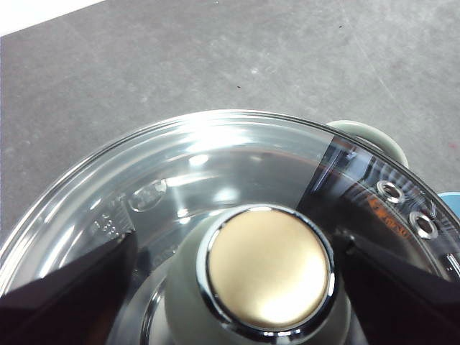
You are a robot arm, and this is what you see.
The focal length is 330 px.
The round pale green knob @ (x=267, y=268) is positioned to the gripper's right.
